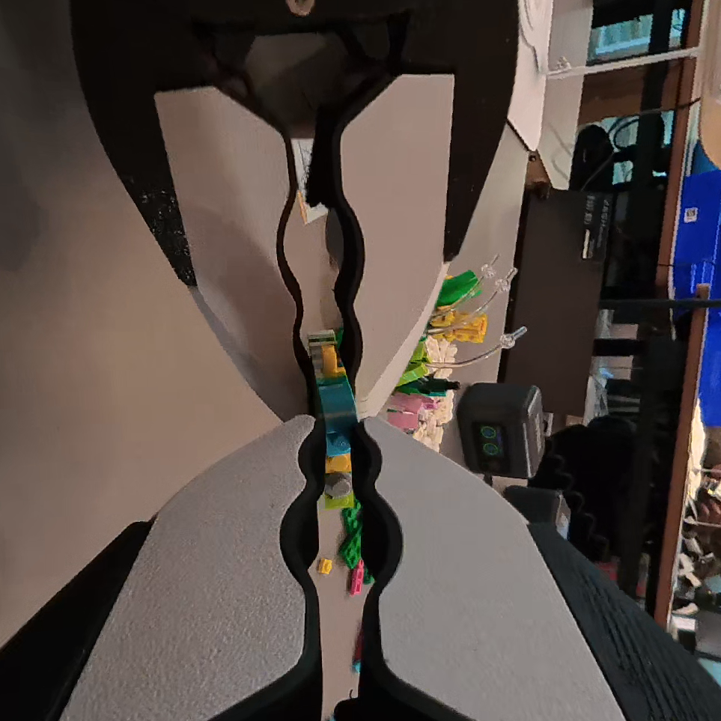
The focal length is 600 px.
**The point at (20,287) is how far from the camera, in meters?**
Somewhere near 0.184m.

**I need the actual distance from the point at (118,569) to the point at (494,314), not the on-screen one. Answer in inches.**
Around 20.7in.

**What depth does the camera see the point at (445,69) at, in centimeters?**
The camera is 14.4cm from the point at (445,69).

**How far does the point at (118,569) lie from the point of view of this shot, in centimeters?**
Depth: 8.1cm.

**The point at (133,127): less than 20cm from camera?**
Yes

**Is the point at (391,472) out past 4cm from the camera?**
Yes

